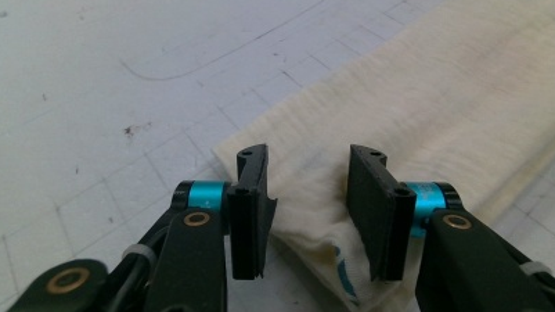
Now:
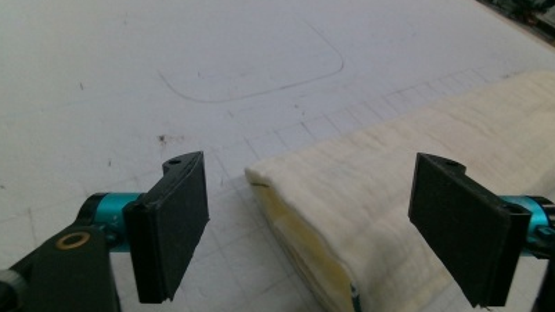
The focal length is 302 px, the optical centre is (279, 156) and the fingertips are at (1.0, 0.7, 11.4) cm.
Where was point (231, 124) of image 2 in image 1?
[202, 94]
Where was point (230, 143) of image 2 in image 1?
[202, 117]
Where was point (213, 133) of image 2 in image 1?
[183, 111]
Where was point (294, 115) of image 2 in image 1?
[273, 65]
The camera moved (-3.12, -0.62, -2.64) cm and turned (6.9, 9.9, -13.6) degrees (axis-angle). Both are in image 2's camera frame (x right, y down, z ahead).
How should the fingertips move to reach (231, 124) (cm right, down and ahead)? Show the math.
Same point in image 1: (202, 94)
Lens distortion: small
With the camera's turn undone = (202, 94) rotated by (-6.9, -9.9, 13.6) degrees = (160, 105)
Shift in x = 160 − 231 = -71 px
Pixels from centre = 160 − 279 = -119 px
Depth = (focal length × move right − pixels from centre × move ahead) ÷ shift = (302 × (-3.12) − (-119) × (-2.64)) ÷ (-71) = (-942.24 − 314.16) ÷ (-71) = -1256.4 ÷ (-71) = 17.7 cm
Right of the camera = (x − centre x) × depth ÷ focal length = (231 − 279) × 17.7 ÷ 302 = -2.8 cm
Down from the camera = (y − centre y) × depth ÷ focal length = (124 − 156) × 17.7 ÷ 302 = -1.9 cm
From the fingertips = (right, down, depth) − fingertips = (-2.8, -1.9, 17.7) − (1.0, 0.7, 11.4) = (-3.8, -2.6, 6.3) cm
If I closed now, would that point be between the fingertips? no
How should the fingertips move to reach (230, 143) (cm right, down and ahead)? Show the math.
Same point in image 1: (202, 117)
Lens distortion: small
With the camera's turn undone = (202, 117) rotated by (-6.9, -9.9, 13.6) degrees = (153, 128)
Shift in x = 153 − 230 = -77 px
Pixels from centre = 153 − 279 = -126 px
Depth = (focal length × move right − pixels from centre × move ahead) ÷ shift = (302 × (-3.12) − (-126) × (-2.64)) ÷ (-77) = (-942.24 − 332.64) ÷ (-77) = -1274.88 ÷ (-77) = 16.6 cm
Right of the camera = (x − centre x) × depth ÷ focal length = (230 − 279) × 16.6 ÷ 302 = -2.7 cm
Down from the camera = (y − centre y) × depth ÷ focal length = (143 − 156) × 16.6 ÷ 302 = -0.7 cm
From the fingertips = (right, down, depth) − fingertips = (-2.7, -0.7, 16.6) − (1.0, 0.7, 11.4) = (-3.7, -1.4, 5.2) cm
If I closed now, would that point be between the fingertips? no
